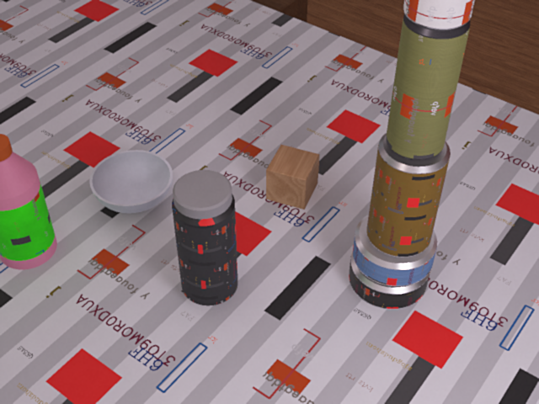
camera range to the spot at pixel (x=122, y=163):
93.7 cm
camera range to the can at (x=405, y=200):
70.3 cm
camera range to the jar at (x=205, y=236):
72.4 cm
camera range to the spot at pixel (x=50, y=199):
92.0 cm
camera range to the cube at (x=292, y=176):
87.9 cm
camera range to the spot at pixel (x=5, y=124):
102.0 cm
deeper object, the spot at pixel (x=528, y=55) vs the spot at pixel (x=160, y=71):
the spot at pixel (x=528, y=55)
